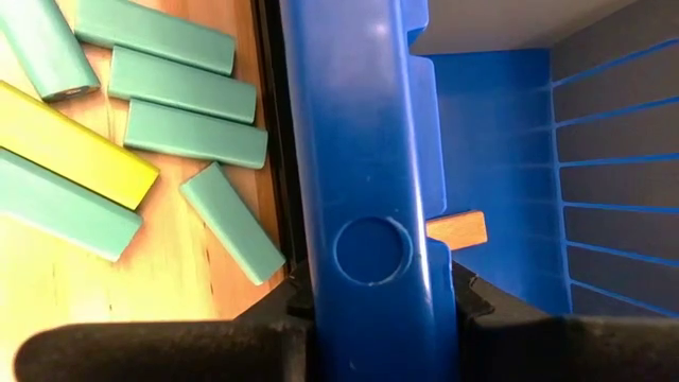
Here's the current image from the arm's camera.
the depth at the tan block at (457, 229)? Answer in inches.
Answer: 9.7
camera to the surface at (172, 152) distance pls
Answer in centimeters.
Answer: 17.3
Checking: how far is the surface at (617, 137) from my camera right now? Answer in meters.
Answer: 0.234
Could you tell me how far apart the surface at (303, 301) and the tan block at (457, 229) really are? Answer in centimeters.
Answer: 20.5
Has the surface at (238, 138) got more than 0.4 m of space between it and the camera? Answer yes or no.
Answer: No
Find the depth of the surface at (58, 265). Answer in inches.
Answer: 6.1
